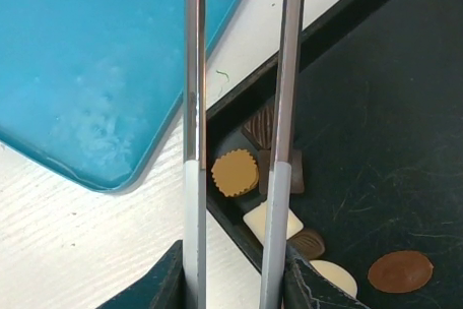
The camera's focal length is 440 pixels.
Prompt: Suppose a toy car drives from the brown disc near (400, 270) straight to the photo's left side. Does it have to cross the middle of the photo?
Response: yes

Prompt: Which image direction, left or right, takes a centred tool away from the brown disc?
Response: left

